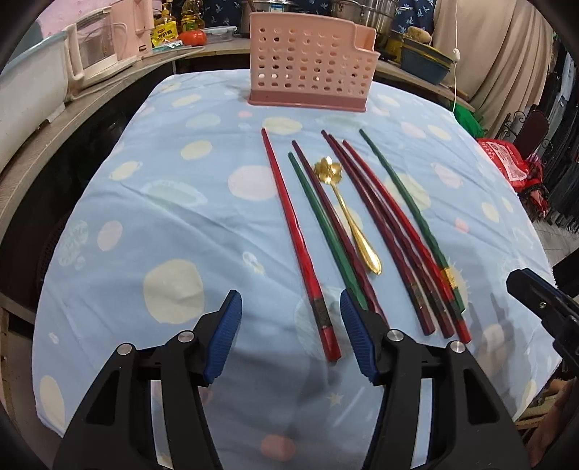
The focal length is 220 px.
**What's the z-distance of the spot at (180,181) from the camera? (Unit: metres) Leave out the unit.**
0.184

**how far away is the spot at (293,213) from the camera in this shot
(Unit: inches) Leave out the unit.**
6.7

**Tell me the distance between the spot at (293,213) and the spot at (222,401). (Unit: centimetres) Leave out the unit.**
13.9

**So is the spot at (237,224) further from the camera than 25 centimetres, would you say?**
no

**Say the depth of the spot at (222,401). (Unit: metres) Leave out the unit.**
0.095

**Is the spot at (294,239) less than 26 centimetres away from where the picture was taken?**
yes

